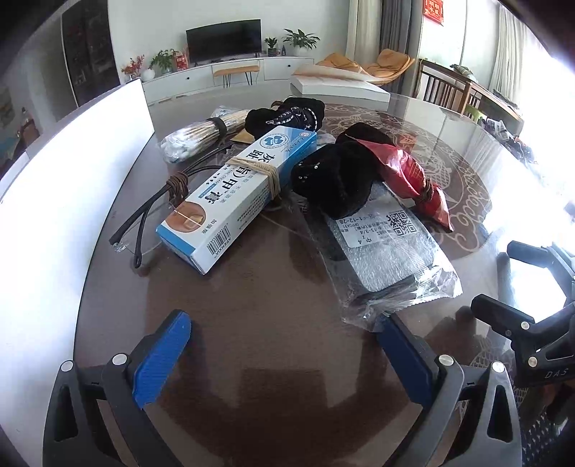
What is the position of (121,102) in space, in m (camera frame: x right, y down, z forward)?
(-0.193, -0.177, 0.169)

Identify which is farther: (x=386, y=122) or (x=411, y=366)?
(x=386, y=122)

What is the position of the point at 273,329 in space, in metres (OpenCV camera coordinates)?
(-0.004, 0.043, 0.114)

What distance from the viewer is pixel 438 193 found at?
0.143 metres

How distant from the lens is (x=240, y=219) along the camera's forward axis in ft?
0.448

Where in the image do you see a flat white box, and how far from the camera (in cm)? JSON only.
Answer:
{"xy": [338, 86], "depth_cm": 35.6}

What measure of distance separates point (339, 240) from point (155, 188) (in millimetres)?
178

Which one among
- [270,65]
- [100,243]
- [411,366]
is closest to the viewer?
[411,366]

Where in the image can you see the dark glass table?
(273, 359)

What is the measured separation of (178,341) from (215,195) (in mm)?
91

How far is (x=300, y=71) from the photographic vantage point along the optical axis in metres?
0.385

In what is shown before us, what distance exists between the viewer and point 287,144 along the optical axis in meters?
0.162

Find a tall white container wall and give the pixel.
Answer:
(72,172)

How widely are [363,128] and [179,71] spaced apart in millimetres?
2881

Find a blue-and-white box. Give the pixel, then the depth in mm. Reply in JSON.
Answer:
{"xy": [237, 194], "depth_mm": 135}

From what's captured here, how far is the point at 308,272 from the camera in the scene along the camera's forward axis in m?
0.134

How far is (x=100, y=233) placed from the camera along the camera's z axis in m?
0.156

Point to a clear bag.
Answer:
[385, 252]

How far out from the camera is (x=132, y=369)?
0.190 feet

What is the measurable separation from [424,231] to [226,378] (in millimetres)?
161

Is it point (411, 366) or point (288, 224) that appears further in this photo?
point (288, 224)

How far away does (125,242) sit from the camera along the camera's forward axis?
149 millimetres
